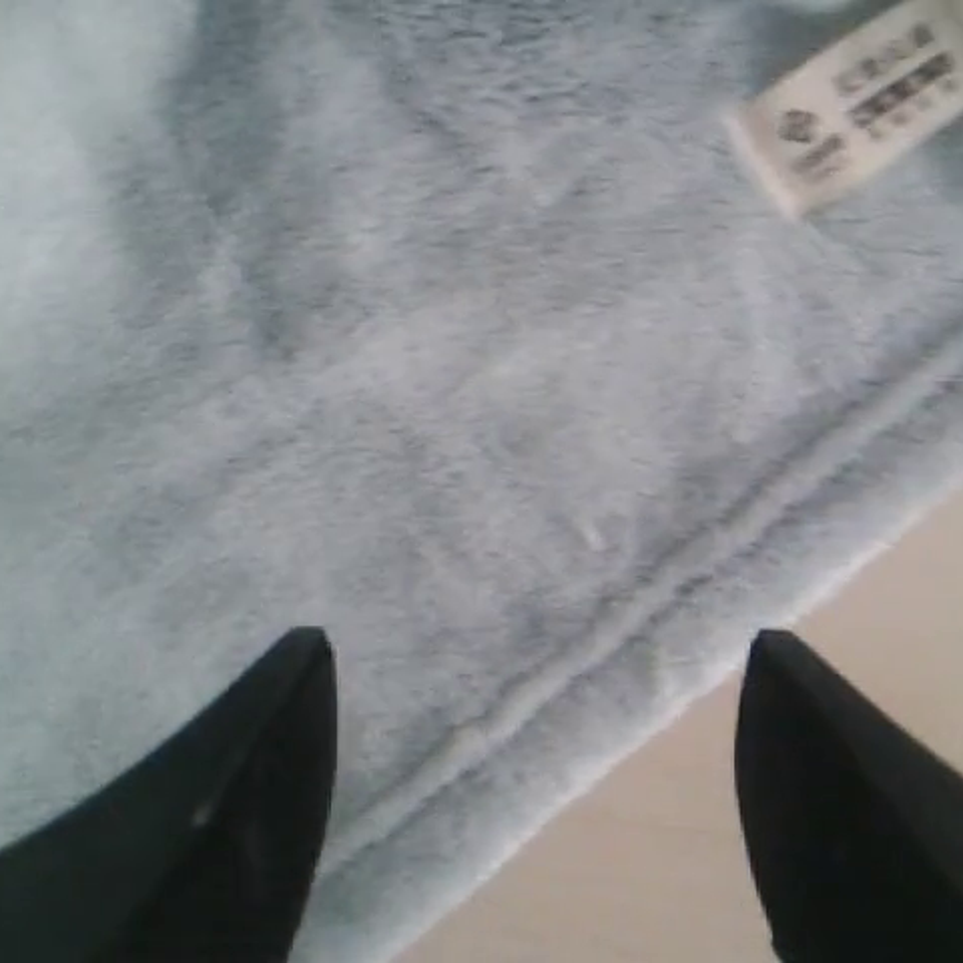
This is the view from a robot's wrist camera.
Suppose the gripper grabbed at its current spot and missed the small white label at [891, 91]; from the camera's view, was the small white label at [891, 91] to the left or right of the miss?
right

If the screen darkens row by row starting at the bottom, which of the hem at [775, 498] or the small white label at [891, 91] goes dark first?
the hem

